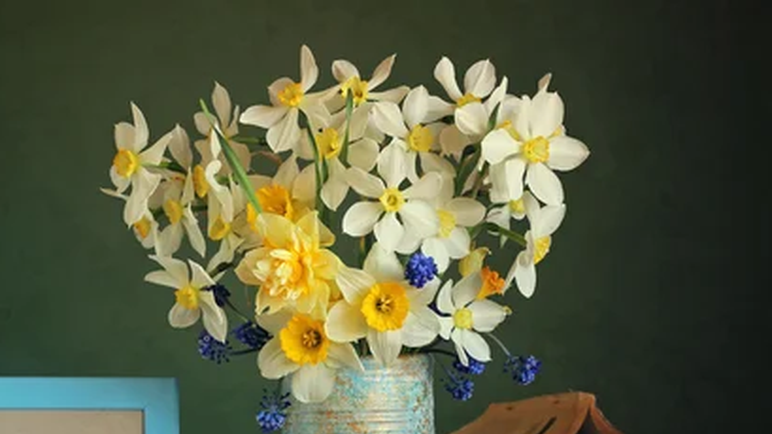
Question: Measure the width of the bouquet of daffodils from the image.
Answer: Approximately 0.30 meters

